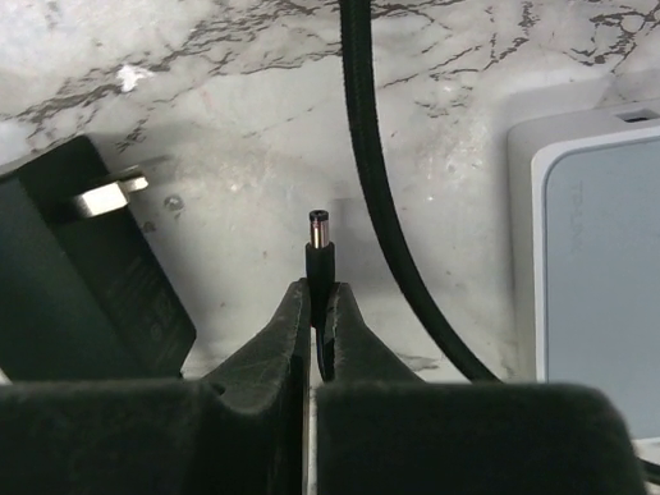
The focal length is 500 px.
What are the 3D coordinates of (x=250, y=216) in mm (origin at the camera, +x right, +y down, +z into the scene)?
(-24, -9, 151)

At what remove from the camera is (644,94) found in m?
0.128

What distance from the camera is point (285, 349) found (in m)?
0.094

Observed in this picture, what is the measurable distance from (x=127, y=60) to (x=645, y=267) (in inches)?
5.76

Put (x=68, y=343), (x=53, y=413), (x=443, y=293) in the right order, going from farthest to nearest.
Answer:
(x=443, y=293) > (x=68, y=343) > (x=53, y=413)

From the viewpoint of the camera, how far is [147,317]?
5.85 inches

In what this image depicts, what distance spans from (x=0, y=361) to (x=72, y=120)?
0.070 metres

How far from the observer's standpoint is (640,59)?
0.124 m

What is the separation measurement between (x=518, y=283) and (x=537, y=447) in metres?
0.127

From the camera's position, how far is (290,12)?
0.407ft

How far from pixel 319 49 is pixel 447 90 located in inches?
1.39

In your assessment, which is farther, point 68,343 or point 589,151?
point 68,343

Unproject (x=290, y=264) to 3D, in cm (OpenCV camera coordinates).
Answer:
(-1.2, 0.5, 15.8)

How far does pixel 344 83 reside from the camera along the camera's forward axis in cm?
12.0

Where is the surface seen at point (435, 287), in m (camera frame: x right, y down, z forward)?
(0.034, 0.013, 0.159)

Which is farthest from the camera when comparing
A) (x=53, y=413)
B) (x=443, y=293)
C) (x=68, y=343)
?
(x=443, y=293)

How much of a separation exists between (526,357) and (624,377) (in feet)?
0.091

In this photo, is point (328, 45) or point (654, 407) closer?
point (328, 45)

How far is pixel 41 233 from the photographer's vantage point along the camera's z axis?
0.122m

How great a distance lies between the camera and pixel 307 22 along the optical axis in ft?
0.410

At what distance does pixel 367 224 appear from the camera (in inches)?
5.92

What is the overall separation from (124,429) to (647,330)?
0.145 meters

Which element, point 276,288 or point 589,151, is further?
point 276,288
